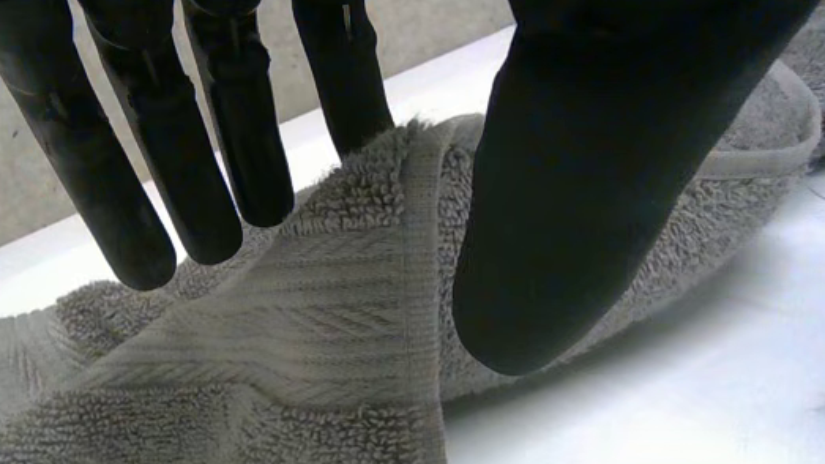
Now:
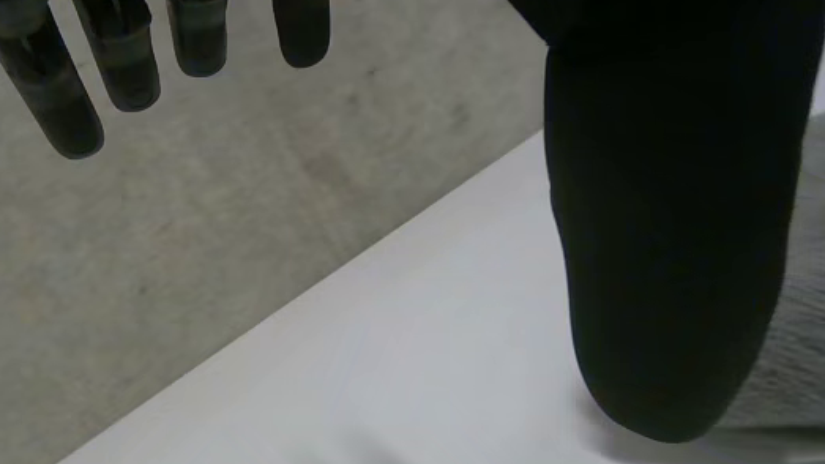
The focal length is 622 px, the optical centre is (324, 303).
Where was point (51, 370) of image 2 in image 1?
out of view
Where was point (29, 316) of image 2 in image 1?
out of view
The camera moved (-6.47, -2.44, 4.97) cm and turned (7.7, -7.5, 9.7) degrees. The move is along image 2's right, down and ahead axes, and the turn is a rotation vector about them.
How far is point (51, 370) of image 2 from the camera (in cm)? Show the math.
Same point in image 1: out of view, so can't triangulate
Depth ≈ 62.9 cm
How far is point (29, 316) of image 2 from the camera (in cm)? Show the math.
Same point in image 1: out of view, so can't triangulate
Depth ≈ 61.6 cm
